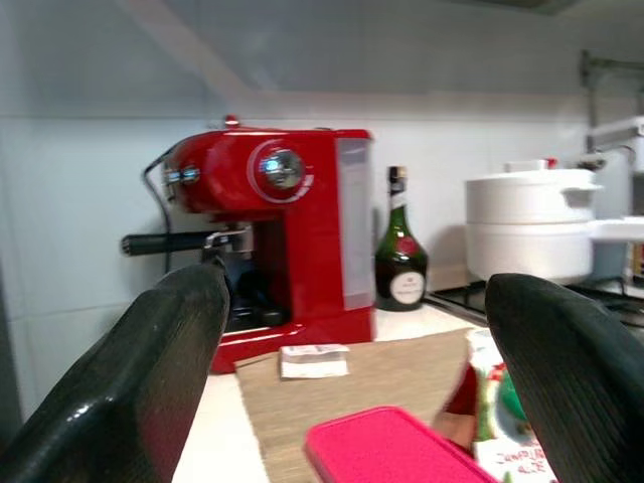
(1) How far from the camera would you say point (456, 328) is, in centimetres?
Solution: About 56.0 centimetres.
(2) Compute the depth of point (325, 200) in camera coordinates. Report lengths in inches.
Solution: About 19.1 inches.
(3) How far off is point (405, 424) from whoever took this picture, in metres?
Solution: About 0.220 metres.
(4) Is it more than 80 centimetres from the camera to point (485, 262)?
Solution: No.
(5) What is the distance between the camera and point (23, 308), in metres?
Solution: About 0.539 metres.
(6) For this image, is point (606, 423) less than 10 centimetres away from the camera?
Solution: Yes.
